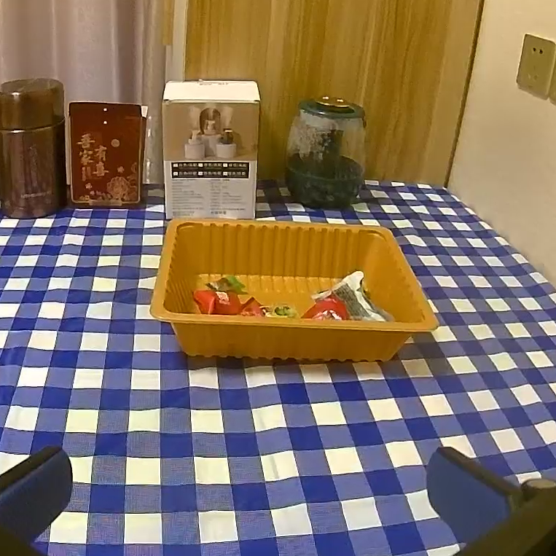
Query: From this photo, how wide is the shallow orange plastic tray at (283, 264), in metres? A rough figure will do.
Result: 0.27 m.
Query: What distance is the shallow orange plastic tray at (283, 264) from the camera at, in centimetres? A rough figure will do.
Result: 66 cm.
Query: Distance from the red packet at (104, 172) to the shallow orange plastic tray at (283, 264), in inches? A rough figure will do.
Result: 12 in.
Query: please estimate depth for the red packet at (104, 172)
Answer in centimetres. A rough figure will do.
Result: 76 cm.
